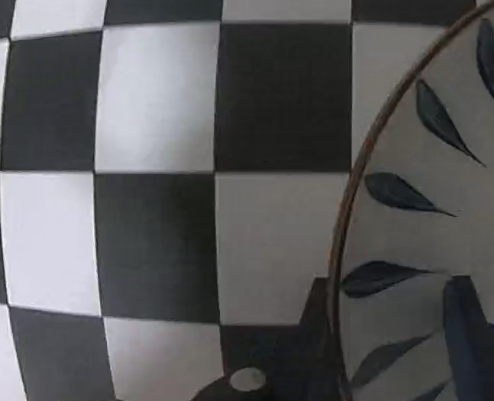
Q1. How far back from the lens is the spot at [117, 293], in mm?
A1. 166 millimeters

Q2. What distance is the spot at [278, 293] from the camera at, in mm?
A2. 159 millimeters

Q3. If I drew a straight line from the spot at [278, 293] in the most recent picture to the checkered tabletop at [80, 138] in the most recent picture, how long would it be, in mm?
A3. 90 millimeters

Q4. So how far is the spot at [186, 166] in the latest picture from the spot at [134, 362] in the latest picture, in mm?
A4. 75 millimeters

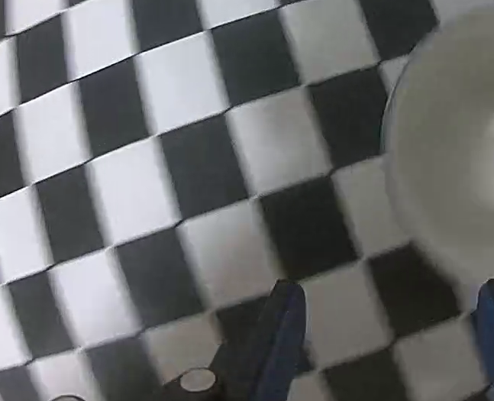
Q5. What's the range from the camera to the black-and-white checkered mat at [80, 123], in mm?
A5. 247 millimeters

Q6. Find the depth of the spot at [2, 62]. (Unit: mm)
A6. 256 millimeters

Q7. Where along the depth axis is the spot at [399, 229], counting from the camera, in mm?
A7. 226 millimeters

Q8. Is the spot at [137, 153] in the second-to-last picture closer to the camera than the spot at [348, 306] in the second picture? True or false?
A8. True

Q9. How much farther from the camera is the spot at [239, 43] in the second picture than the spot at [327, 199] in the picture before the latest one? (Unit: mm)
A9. 84 millimeters

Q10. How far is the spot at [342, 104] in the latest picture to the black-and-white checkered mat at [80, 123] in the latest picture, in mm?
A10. 144 millimeters

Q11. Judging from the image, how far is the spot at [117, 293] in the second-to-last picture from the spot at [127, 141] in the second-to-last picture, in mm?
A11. 54 millimeters

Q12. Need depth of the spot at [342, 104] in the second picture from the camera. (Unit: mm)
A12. 231 millimeters

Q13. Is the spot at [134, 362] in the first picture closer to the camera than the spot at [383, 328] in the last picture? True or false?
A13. True

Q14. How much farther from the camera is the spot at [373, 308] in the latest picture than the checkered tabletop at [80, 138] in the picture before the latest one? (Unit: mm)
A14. 62 millimeters

